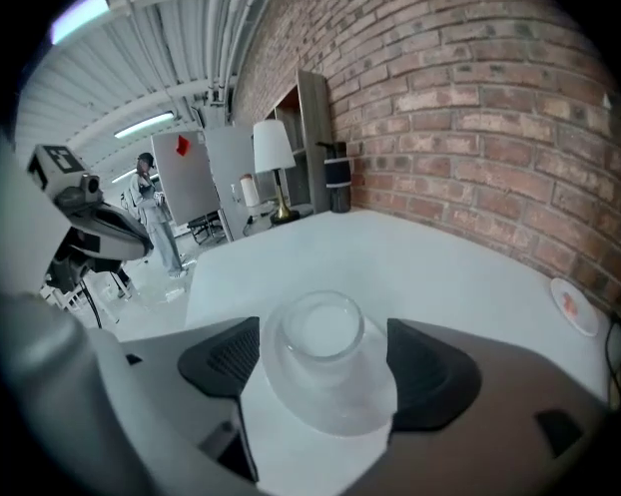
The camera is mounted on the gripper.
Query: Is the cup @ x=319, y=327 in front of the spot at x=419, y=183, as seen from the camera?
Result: Yep
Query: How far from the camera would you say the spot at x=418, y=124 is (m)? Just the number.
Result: 0.276
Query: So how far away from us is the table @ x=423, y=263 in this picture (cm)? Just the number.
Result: 24.6
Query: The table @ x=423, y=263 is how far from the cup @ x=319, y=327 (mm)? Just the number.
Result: 227
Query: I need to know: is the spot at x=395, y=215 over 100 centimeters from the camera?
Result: Nope
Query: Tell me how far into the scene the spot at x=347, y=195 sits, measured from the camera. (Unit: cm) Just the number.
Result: 52.4
